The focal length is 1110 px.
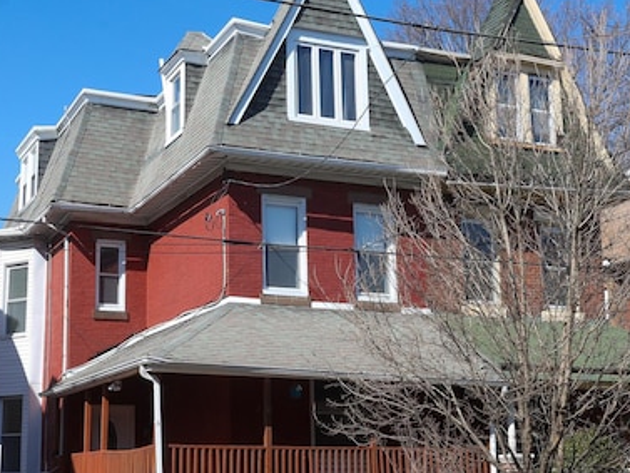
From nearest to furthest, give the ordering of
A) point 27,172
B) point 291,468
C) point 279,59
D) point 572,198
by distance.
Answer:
1. point 572,198
2. point 291,468
3. point 279,59
4. point 27,172

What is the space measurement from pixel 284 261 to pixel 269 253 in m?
0.34

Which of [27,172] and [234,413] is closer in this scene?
[234,413]

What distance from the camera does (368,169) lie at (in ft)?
69.1

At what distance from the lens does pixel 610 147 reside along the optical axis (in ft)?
51.6

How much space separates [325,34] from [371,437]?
25.9 feet

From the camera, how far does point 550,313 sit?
15.8m

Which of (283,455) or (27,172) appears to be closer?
(283,455)

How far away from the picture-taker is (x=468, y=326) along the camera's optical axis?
16.1 meters

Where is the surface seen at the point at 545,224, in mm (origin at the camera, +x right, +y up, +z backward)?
(3412, 173, -16417)

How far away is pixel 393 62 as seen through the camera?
23.5 m

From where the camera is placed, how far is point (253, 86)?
68.1 feet

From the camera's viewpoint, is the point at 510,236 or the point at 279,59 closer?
the point at 510,236

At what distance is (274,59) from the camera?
841 inches

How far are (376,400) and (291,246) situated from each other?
15.4 feet

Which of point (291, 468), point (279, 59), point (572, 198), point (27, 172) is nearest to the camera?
point (572, 198)

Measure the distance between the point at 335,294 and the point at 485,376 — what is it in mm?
6086

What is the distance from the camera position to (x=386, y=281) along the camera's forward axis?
2092cm

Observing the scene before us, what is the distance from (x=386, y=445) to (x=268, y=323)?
9.71 feet

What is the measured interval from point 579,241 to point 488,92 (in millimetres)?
2638

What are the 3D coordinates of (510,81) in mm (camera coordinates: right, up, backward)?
(3003, 2387, -17061)

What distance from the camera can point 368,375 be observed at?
684 inches

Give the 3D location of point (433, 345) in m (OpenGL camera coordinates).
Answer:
(1.93, -1.76, -18.02)
